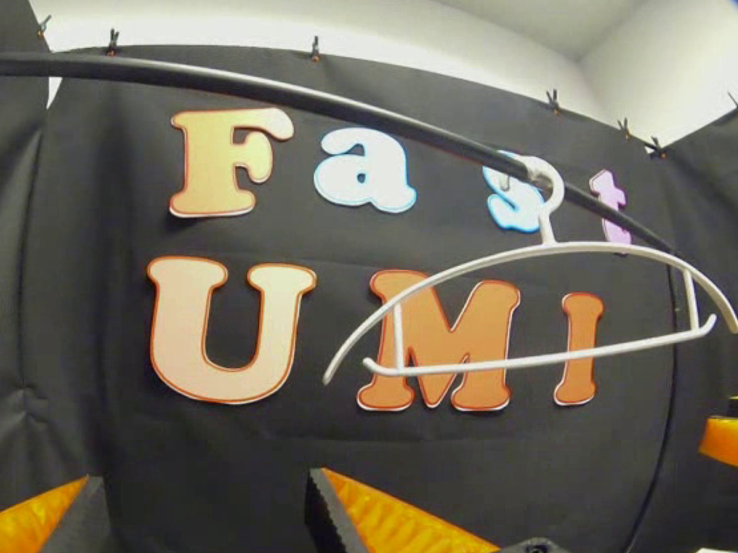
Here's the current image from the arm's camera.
1. State how much farther from the camera the spot at (97, 33) is than the spot at (196, 343). Report lengths in centimetres. Digits only.
20.8
2. Is the spot at (302, 137) nearer to the camera than the spot at (63, 72), or the other way round?
spot at (63, 72)
3. What's the distance to the spot at (27, 126) from the camera position (centimetres)? Digits only.
62.7
